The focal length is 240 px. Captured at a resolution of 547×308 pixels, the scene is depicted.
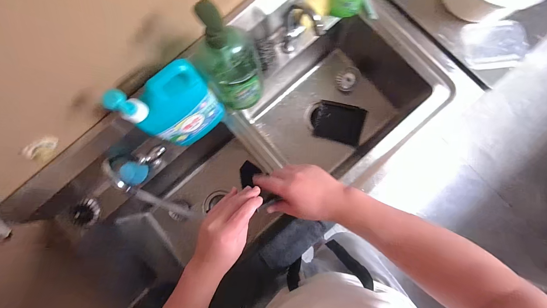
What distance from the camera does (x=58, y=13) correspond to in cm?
41.6

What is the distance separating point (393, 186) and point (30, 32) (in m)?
1.86

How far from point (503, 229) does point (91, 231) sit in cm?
185.9

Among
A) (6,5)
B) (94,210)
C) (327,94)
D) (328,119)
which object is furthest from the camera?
(327,94)

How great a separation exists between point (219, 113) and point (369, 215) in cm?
39.0

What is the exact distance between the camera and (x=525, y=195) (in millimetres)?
1290

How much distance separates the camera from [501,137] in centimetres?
129.6

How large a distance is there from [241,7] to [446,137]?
1538 millimetres

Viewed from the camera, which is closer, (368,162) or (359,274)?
(359,274)

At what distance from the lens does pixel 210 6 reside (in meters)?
0.34

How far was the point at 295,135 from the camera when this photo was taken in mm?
789

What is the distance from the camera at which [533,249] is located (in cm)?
125.1

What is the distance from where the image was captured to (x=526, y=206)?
128.1 cm

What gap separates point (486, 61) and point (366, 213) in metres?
0.55

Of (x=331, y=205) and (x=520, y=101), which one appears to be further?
(x=520, y=101)

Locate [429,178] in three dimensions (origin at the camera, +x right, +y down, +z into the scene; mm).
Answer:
(1038, 161, 1589)

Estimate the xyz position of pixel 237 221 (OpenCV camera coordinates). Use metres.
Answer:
(-0.052, 0.098, 0.346)

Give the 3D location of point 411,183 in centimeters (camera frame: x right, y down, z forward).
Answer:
(94.9, 20.2, 164.7)

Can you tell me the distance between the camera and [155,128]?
446 millimetres

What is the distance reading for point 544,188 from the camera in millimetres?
1258

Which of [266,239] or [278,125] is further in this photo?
[278,125]

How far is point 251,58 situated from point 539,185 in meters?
1.70

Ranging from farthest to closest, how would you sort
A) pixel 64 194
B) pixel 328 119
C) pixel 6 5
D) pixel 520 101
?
pixel 520 101 > pixel 328 119 > pixel 64 194 > pixel 6 5
